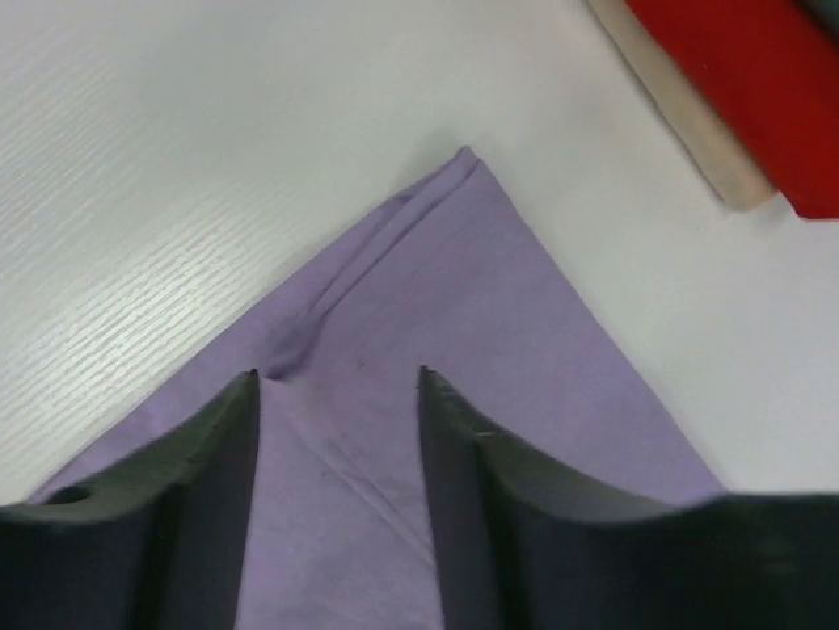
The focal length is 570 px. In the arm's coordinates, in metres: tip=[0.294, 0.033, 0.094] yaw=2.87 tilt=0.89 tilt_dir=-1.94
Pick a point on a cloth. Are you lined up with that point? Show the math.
Cloth: at (799, 99)
Going straight down, the gripper lands at: (316, 363)
Offset right in the picture: about 0.168 m
Offset up in the picture: about 0.095 m
Picture right, in the arm's axes = (cos(yaw), sin(yaw)) = (cos(2.87), sin(2.87)) = (-0.963, 0.268)
Picture up, in the arm's axes = (-sin(yaw), cos(yaw)) = (-0.268, -0.963)
Move = offset right * picture right + offset up * picture up = 0.168 * (-0.963, 0.268) + 0.095 * (-0.268, -0.963) = (-0.187, -0.046) m
New position = tip + move = (0.294, 0.033) + (-0.187, -0.046) = (0.107, -0.013) m
Length of the move = sqrt((-0.187)^2 + (-0.046)^2) = 0.193 m
Lined up (within 0.02 m)? 0.193 >= 0.02, so no
